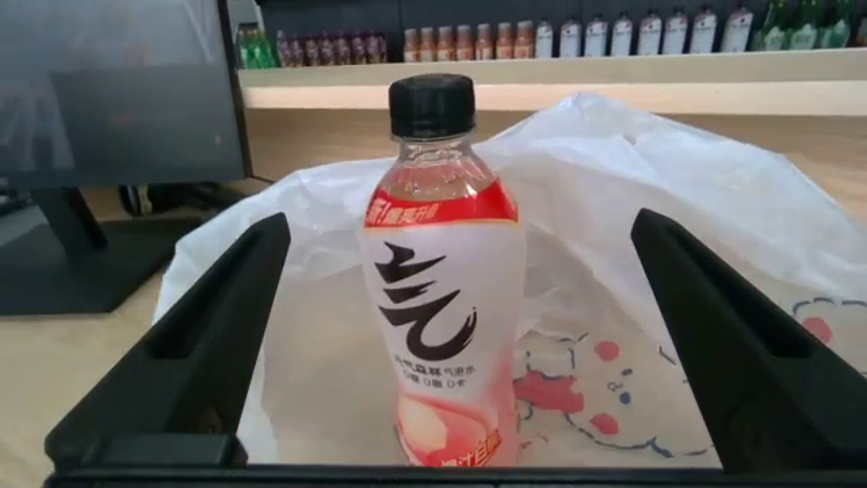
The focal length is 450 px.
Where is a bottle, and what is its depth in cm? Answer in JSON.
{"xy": [443, 269], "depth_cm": 15.0}
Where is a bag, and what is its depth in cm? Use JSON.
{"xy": [594, 160], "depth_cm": 18.8}
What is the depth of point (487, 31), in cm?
163.3
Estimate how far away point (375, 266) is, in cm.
16.0
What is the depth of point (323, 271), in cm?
27.9
